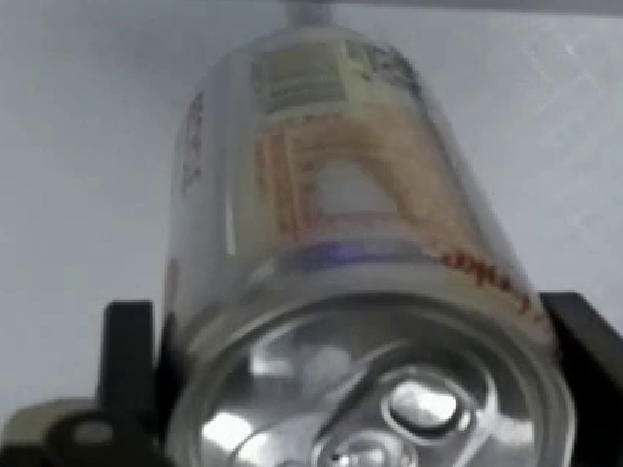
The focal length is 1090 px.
How much farther the point at (33, 81) is than the point at (476, 268) from the camera: 11.9 cm.
Between the point at (424, 33) and the point at (616, 131), the distance is 5.6 cm.
The point at (43, 317) sits 29.6 cm from the camera.
From the viewpoint of this photo, the point at (424, 33) is 26.9 cm away.
The camera sees the point at (574, 128) at a depth of 28.6 cm.
